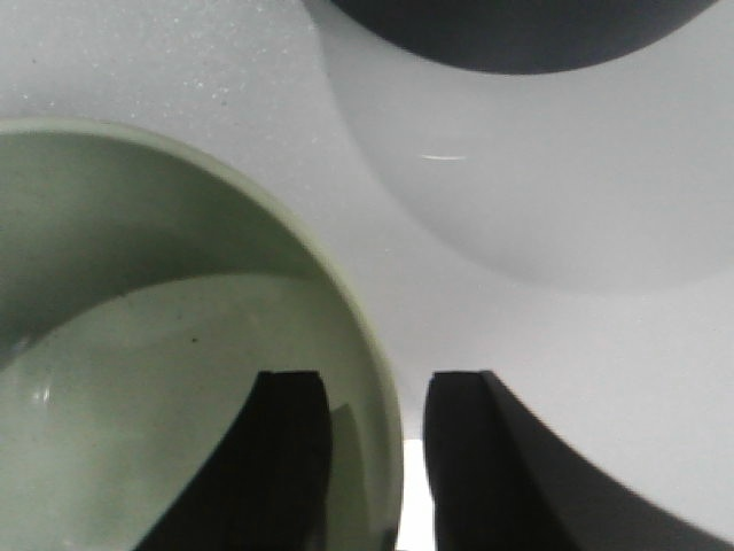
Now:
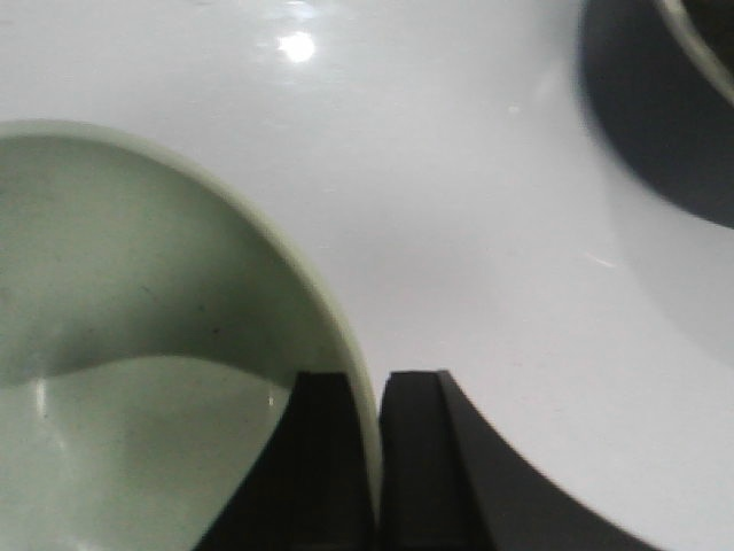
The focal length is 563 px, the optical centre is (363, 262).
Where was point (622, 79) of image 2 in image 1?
out of view
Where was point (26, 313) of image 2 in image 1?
out of view
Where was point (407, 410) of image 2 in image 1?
on the gripper
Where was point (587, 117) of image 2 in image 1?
out of view
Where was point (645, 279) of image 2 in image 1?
[365, 176]
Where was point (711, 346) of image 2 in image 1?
[474, 254]
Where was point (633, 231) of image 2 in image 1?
[338, 106]
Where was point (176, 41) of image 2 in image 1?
out of view
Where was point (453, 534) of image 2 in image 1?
on the gripper
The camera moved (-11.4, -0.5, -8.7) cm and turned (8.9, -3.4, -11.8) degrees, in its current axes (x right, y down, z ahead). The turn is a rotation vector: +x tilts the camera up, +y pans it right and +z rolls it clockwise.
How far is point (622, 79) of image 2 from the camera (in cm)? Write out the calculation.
In image 1: out of view, so can't triangulate
Estimated depth: about 24.6 cm
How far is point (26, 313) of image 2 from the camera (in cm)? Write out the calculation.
In image 1: out of view, so can't triangulate
Estimated depth: about 14.9 cm
